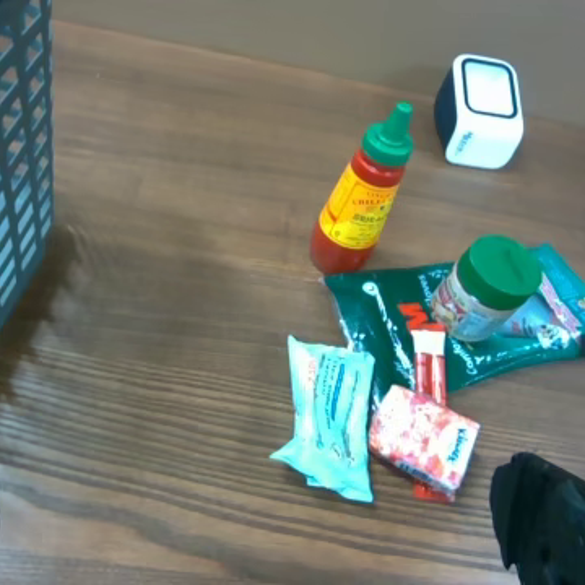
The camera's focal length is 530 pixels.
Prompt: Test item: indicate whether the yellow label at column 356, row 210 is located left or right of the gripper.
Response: right

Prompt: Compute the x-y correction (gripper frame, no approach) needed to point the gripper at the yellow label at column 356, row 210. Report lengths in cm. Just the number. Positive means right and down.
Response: [9.1, 6.6]

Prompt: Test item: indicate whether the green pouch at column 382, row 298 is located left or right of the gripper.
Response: right

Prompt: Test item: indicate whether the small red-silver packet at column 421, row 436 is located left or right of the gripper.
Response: right

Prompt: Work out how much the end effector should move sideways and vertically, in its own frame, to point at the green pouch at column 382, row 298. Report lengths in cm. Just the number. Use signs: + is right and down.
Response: [12.4, 15.3]

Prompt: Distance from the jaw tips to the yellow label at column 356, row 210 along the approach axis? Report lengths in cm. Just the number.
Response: 37.7

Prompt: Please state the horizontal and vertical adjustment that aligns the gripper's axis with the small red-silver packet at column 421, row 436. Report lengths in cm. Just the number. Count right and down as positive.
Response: [13.0, 20.3]

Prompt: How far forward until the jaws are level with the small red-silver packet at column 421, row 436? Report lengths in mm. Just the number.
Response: 244

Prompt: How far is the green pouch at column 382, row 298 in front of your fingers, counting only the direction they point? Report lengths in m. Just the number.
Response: 0.380

